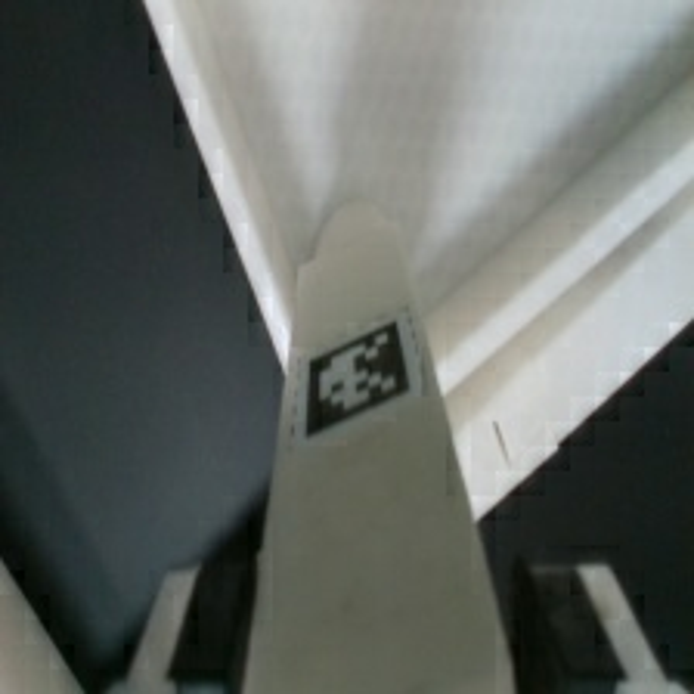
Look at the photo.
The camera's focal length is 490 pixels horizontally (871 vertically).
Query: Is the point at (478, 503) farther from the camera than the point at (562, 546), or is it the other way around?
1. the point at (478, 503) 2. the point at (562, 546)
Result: 2
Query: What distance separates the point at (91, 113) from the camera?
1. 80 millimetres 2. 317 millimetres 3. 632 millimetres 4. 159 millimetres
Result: 4
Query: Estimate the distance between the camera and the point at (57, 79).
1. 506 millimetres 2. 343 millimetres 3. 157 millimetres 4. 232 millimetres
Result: 3
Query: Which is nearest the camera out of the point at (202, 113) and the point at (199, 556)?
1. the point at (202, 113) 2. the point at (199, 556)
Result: 1
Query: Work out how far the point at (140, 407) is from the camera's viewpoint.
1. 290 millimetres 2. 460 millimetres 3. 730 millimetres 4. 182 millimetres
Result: 4
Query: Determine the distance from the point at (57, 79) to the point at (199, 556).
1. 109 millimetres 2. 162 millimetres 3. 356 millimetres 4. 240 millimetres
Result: 1
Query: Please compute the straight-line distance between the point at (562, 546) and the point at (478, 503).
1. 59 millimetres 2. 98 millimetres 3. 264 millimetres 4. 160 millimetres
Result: 1
